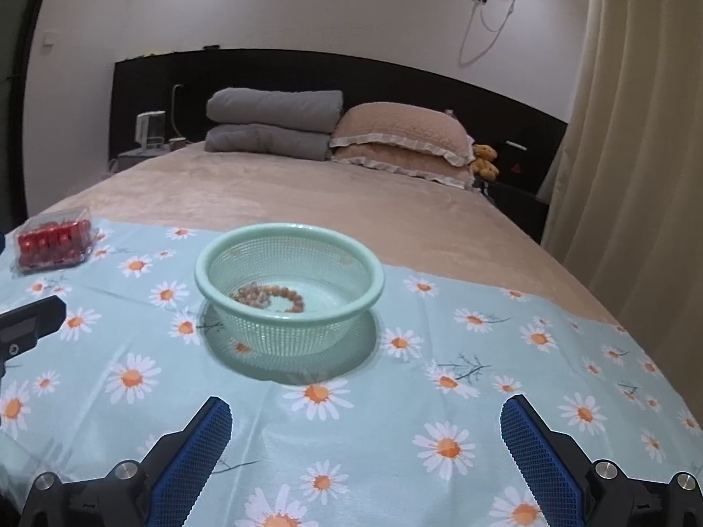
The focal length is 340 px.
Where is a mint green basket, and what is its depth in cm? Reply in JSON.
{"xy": [334, 271], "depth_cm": 44.8}
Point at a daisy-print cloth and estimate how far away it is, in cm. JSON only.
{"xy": [367, 500], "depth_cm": 22.9}
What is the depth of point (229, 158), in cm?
121.7
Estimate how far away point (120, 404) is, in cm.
23.9
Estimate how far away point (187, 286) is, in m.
0.41
